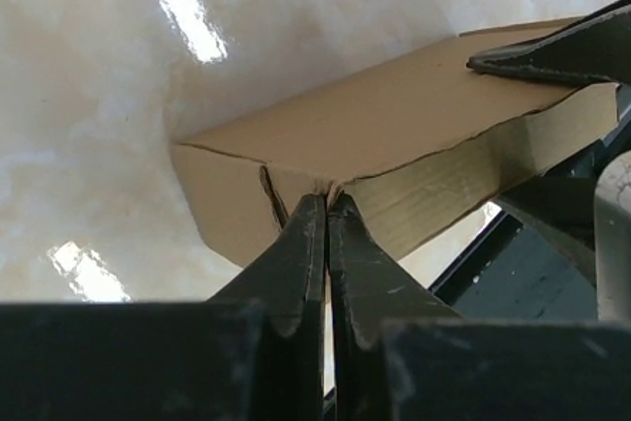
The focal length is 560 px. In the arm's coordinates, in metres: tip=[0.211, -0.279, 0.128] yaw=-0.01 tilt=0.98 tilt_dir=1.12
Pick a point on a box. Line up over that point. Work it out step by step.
Box: pixel (391, 115)
Spot straight below the gripper: (329, 208)
Gap right in the picture ≈ 0.043 m
Gap up in the picture ≈ 0.025 m
Picture right, in the arm's axes = (cos(yaw), sin(yaw)) = (cos(-0.01), sin(-0.01)) = (1.000, -0.010)
Picture up, in the arm's axes = (-sin(yaw), cos(yaw)) = (0.010, 1.000)
Move = gap right · picture right + gap up · picture up = 0.043 · (1.000, -0.010) + 0.025 · (0.010, 1.000) = (0.043, 0.025) m
New position = tip + move = (0.211, -0.279) + (0.043, 0.025) = (0.254, -0.254) m
Distance to move = √(0.043² + 0.025²) = 0.050 m
Lined up before the move (within 0.02 m)? 0.050 ≥ 0.02, so no
